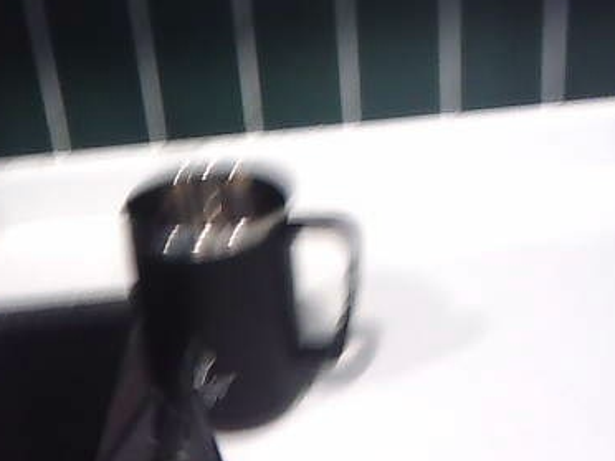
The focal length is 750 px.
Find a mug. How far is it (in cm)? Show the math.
Pixel: (212, 230)
Endpoints: (240, 165), (248, 425)
Apparent size = √((248 − 240)² + (425 − 165)²) = 260 px
Physical size ≈ 12.7 cm
Distance = focal length × physical size ÷ apparent size = 750 × 12.7 ÷ 260 = 36.6 cm
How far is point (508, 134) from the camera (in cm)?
58.3
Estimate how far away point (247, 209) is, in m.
0.391
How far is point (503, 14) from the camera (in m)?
0.563
